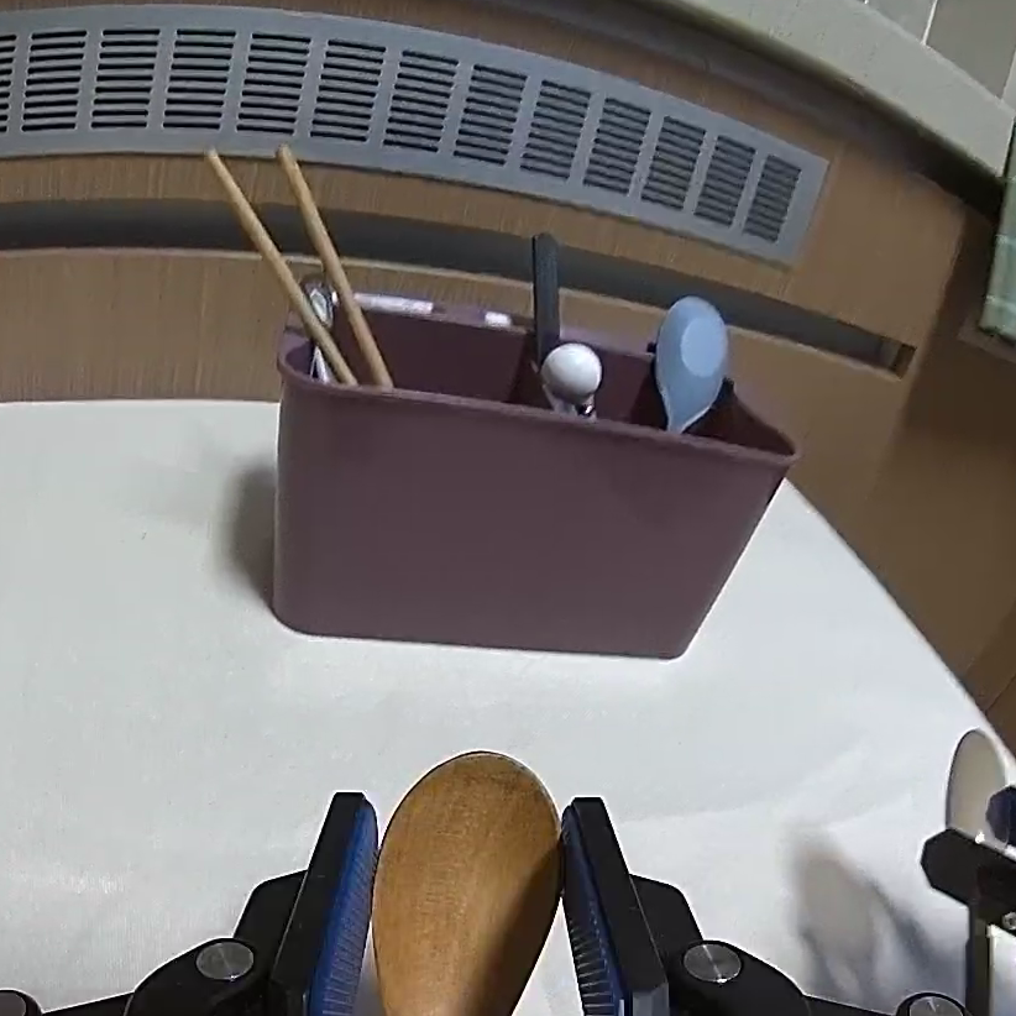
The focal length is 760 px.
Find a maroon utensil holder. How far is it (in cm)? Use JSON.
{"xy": [444, 509], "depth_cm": 24.8}
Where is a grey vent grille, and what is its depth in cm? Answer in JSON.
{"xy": [100, 79], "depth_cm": 26.5}
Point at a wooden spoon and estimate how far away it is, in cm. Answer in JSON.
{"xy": [464, 900], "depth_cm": 10.8}
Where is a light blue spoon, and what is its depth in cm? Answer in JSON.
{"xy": [691, 347], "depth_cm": 28.9}
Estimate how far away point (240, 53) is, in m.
0.28
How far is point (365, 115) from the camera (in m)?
0.31
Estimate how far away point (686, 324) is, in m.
0.29
